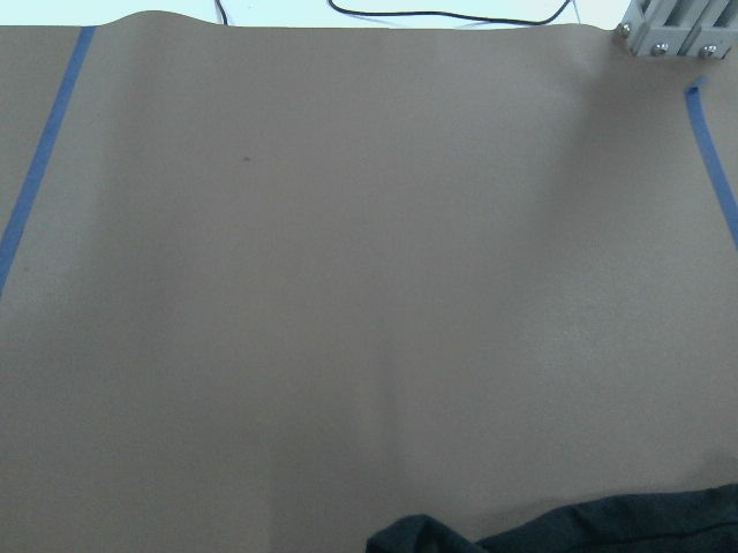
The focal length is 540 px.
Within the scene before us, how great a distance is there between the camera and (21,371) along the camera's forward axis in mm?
254

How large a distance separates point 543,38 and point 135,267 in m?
0.300

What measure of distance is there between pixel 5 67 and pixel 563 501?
415 mm

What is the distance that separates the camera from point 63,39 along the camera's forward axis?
0.361 meters

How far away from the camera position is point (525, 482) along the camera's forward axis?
23.3cm

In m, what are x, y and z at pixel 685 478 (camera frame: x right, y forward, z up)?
(0.139, 0.235, -0.088)

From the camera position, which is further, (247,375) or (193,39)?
(193,39)

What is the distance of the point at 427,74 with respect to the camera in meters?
0.351

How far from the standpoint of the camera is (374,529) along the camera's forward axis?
22.4cm

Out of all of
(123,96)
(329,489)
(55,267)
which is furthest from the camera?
(123,96)

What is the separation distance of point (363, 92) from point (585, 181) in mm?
146

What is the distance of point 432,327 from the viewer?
267 millimetres

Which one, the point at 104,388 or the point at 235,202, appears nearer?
the point at 104,388

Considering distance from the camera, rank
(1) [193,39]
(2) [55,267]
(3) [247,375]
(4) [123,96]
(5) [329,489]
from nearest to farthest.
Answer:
(5) [329,489] → (3) [247,375] → (2) [55,267] → (4) [123,96] → (1) [193,39]

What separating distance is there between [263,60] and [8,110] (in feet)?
0.528

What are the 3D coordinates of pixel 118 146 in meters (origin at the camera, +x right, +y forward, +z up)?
(-0.149, 0.319, 0.079)

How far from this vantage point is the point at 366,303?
27.3cm

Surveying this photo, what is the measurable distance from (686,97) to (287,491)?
1.102 feet

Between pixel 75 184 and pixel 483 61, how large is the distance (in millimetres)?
265

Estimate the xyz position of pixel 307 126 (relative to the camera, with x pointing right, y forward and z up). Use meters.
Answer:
(-0.038, 0.329, 0.094)

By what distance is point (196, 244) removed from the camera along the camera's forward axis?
28.8cm

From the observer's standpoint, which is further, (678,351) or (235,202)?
(235,202)

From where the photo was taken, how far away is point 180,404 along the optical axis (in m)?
0.248
